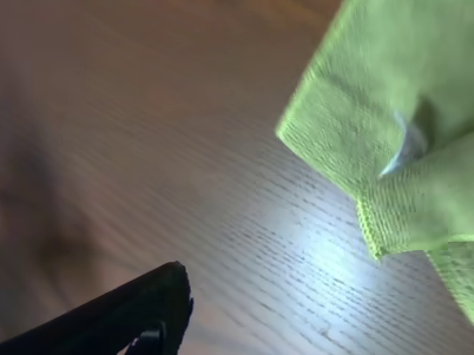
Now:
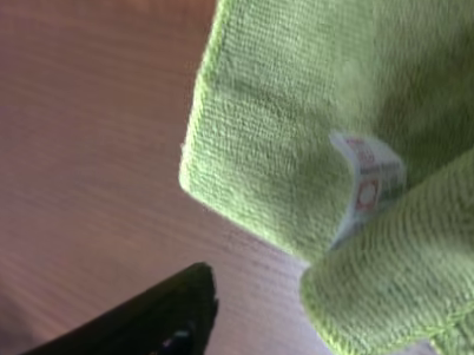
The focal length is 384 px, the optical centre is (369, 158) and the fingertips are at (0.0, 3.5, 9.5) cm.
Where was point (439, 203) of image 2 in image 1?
[449, 162]
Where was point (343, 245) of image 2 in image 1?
[390, 174]
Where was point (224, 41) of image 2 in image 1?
[328, 51]
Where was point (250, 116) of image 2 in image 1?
[337, 98]
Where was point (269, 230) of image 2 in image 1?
[331, 171]
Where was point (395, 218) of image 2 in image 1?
[424, 164]
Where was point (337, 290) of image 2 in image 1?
[382, 197]
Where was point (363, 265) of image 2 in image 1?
[401, 186]
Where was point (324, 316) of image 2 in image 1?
[368, 213]
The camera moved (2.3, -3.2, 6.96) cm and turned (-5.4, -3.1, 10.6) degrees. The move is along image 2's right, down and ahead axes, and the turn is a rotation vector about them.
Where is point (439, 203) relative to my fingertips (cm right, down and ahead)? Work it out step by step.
Same point in image 1: (449, 162)
Lens distortion: small
Without the rotation = (449, 162) rotated by (5.4, 3.1, -10.6) degrees = (467, 109)
Disparity in y = 109 - 203 = -94 px
Pixels from centre = 109 - 158 = -49 px
Depth = (focal length * move down - pixels from centre * move ahead) / disparity = (384 * (-3.2) - (-49) * 6.96) / (-94) = (-1228.8 - (-341.04)) / (-94) = -887.76 / (-94) = 9.4 cm
Right of the camera = (x - centre x) * depth / focal length = (439 - 369) * 9.4 / 384 = 1.7 cm
Down from the camera = (y - centre y) * depth / focal length = (203 - 158) * 9.4 / 384 = 1.1 cm
Offset = (right, down, depth) - fingertips = (1.7, 1.1, 9.4) - (0.0, 3.5, 9.5) = (1.7, -2.4, -0.1) cm
Is that point where the fingertips would close? no
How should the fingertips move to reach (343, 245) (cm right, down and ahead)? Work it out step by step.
Same point in image 1: (390, 174)
Lens distortion: small
Without the rotation = (390, 174) rotated by (5.4, 3.1, -10.6) degrees = (410, 132)
Disparity in y = 132 - 245 = -113 px
Pixels from centre = 132 - 158 = -26 px
Depth = (focal length * move down - pixels from centre * move ahead) / disparity = (384 * (-3.2) - (-26) * 6.96) / (-113) = (-1228.8 - (-180.96)) / (-113) = -1047.84 / (-113) = 9.3 cm
Right of the camera = (x - centre x) * depth / focal length = (343 - 369) * 9.3 / 384 = -0.6 cm
Down from the camera = (y - centre y) * depth / focal length = (245 - 158) * 9.3 / 384 = 2.1 cm
Offset = (right, down, depth) - fingertips = (-0.6, 2.1, 9.3) - (0.0, 3.5, 9.5) = (-0.6, -1.4, -0.2) cm
Is that point where the fingertips would close? maybe
